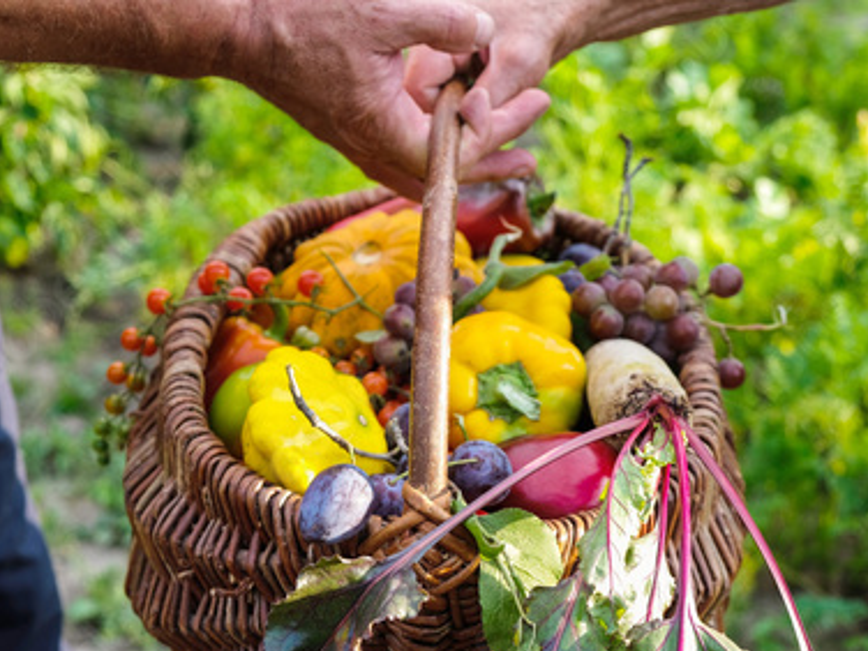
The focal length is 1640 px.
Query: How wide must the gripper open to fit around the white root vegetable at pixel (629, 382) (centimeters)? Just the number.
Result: 6.4
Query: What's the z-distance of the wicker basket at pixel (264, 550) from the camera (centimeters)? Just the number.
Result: 90.4
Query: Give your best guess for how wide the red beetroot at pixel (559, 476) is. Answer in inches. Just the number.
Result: 2.3
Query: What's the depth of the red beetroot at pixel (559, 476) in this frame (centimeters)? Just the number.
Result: 94.1
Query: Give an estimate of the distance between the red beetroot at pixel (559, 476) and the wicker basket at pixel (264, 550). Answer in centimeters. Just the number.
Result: 17.5
